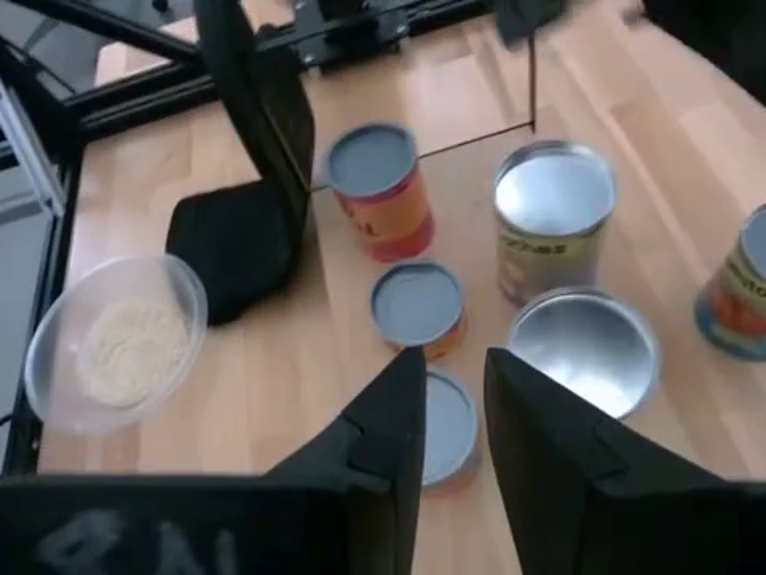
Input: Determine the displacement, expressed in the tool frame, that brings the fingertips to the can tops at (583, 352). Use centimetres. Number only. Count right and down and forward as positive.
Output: (7.4, 5.9, 12.2)
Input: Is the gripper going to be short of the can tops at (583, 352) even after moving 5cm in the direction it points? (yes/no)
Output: Yes
